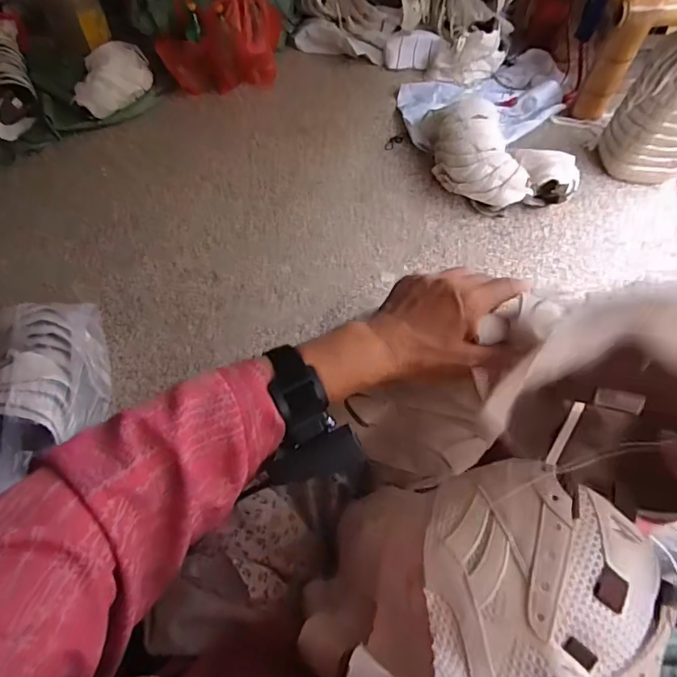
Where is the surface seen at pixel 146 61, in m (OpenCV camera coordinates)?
(-0.661, -0.953, 1.429)

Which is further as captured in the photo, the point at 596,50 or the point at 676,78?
the point at 596,50

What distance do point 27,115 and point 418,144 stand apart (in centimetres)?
116.2

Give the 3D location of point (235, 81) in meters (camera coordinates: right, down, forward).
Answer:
(-0.346, -0.855, 1.420)

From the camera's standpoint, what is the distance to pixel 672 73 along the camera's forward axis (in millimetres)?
1060

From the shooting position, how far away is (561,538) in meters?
0.282

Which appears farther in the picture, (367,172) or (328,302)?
(367,172)

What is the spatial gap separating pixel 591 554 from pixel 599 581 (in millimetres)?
13

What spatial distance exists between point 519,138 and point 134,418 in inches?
54.84

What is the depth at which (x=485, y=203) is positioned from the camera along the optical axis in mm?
1123

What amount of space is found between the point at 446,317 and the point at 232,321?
711 millimetres

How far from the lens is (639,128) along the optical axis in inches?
45.87

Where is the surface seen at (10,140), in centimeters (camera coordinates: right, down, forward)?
(-95.9, -57.7, 117.5)

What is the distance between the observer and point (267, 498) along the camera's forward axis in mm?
423

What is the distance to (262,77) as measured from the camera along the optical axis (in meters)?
1.447

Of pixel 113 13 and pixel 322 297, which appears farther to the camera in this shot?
pixel 113 13

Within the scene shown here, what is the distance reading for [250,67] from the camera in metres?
1.397

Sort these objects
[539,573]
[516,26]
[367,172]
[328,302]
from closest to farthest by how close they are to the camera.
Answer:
1. [539,573]
2. [328,302]
3. [367,172]
4. [516,26]

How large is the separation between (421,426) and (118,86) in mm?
1433

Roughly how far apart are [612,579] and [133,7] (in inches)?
72.09

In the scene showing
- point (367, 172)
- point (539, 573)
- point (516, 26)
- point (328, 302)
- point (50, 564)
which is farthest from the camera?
point (516, 26)

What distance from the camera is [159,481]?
267mm

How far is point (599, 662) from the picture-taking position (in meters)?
0.268
